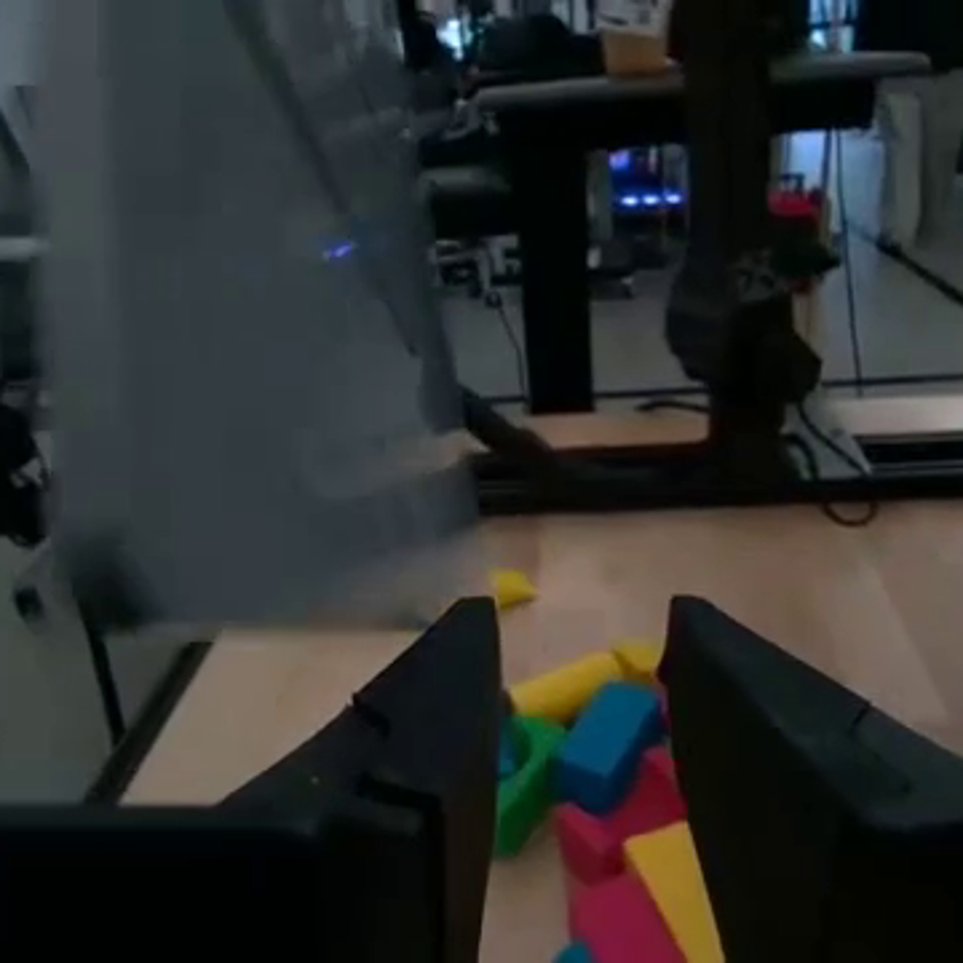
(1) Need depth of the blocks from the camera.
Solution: 39.1 cm.
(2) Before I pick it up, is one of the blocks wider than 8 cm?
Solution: No.
